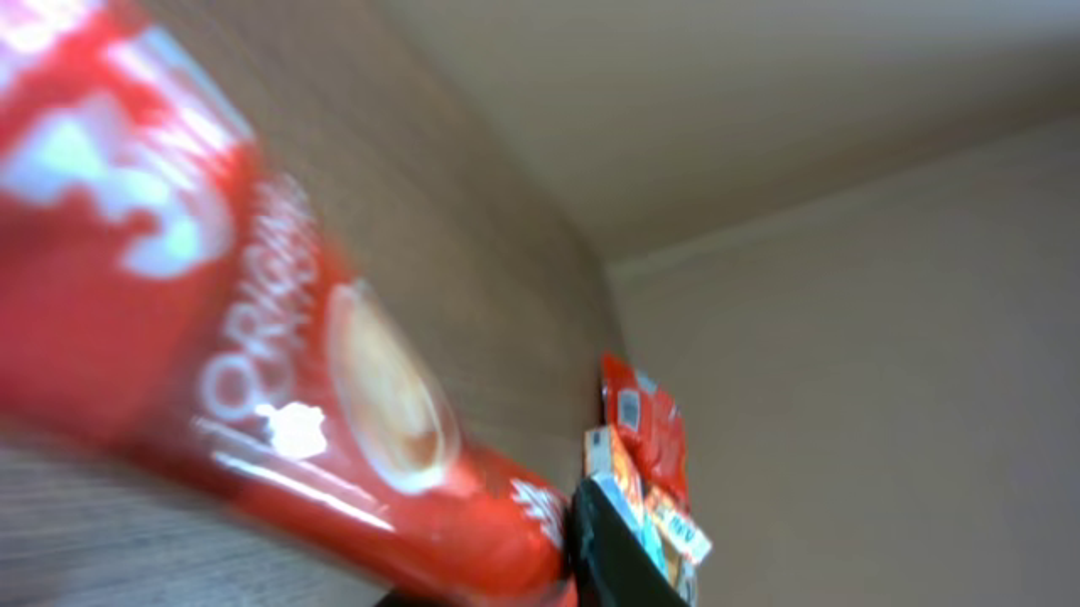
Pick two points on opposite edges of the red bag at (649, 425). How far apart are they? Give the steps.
True size ≈ 15.1 cm
Edges: (603, 357), (688, 483)
Apparent size = √((688 − 603)² + (483 − 357)²) = 152 px
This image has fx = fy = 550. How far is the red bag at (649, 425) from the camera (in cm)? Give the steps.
Depth = focal length × true size ÷ apparent size = 550 × 15.1 ÷ 152 = 54.6 cm
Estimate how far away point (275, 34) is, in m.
0.231
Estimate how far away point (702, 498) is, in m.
0.659
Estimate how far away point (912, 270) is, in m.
0.632
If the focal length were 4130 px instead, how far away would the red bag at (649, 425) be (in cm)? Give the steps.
Depth = focal length × true size ÷ apparent size = 4130 × 15.1 ÷ 152 = 410.3 cm
